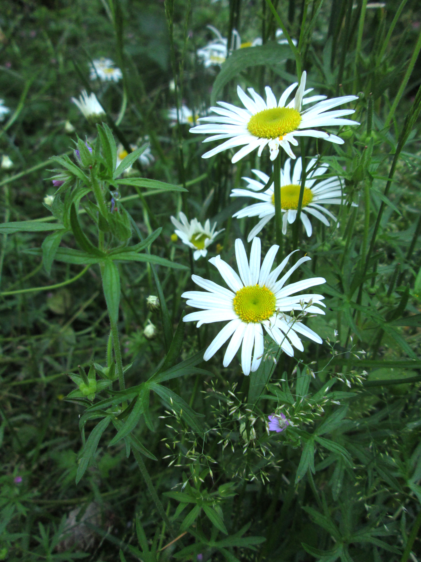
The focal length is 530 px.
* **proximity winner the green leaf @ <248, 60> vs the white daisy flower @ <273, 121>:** the white daisy flower
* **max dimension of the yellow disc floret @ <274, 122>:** 1.6 centimetres
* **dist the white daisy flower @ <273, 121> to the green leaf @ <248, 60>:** 4.6 centimetres
